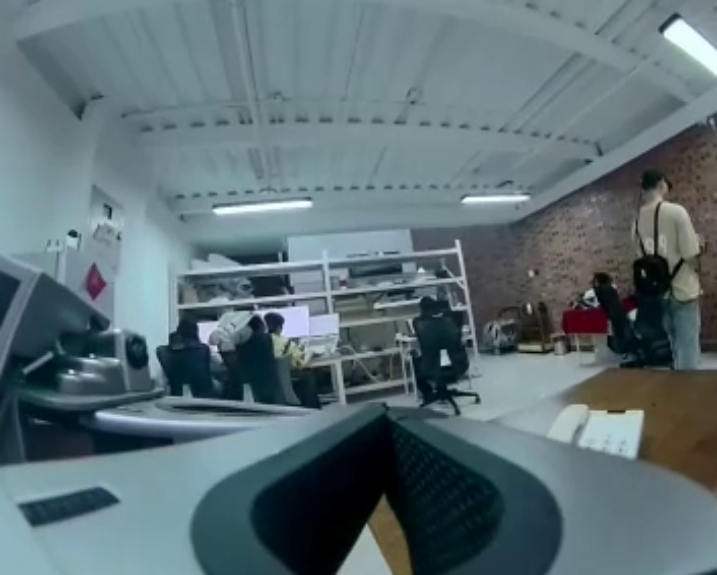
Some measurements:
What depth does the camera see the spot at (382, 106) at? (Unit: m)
Approx. 2.418 meters
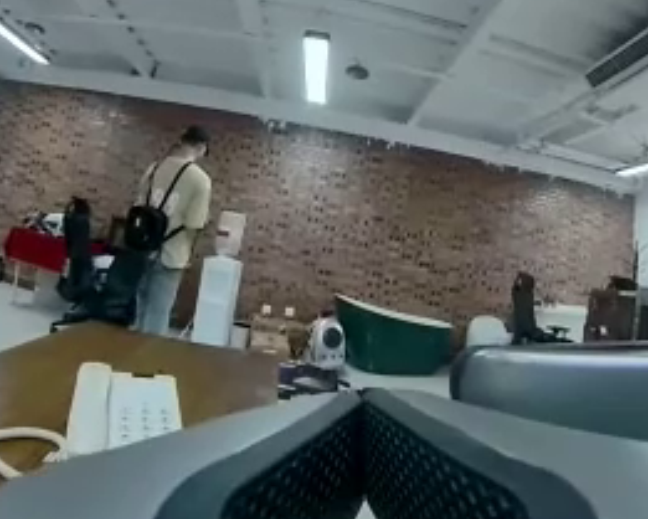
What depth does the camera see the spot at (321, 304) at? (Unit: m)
Approx. 3.903 meters
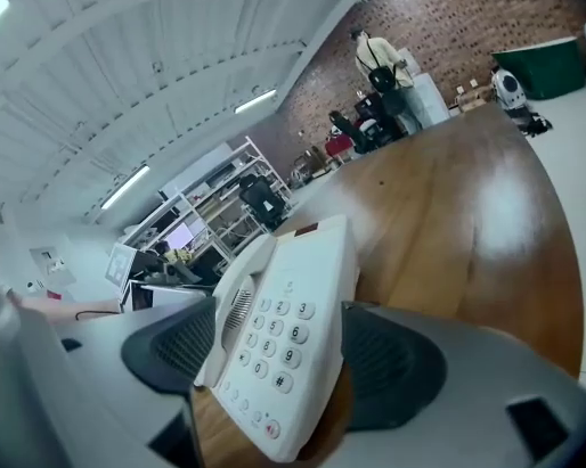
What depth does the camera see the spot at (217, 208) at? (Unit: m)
Approx. 3.274 meters
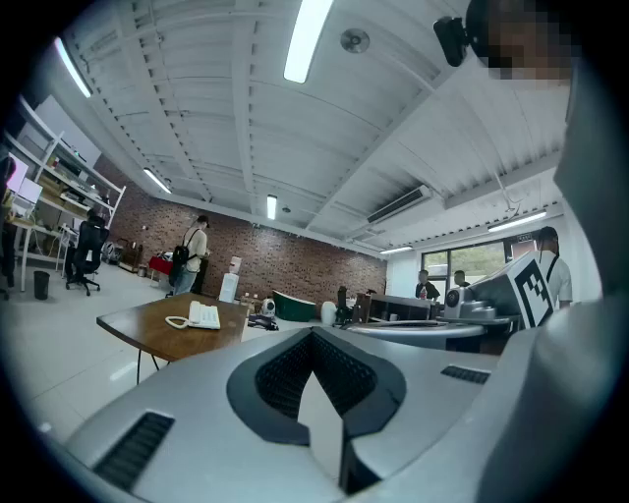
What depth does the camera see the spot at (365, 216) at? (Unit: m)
Approx. 3.396 meters
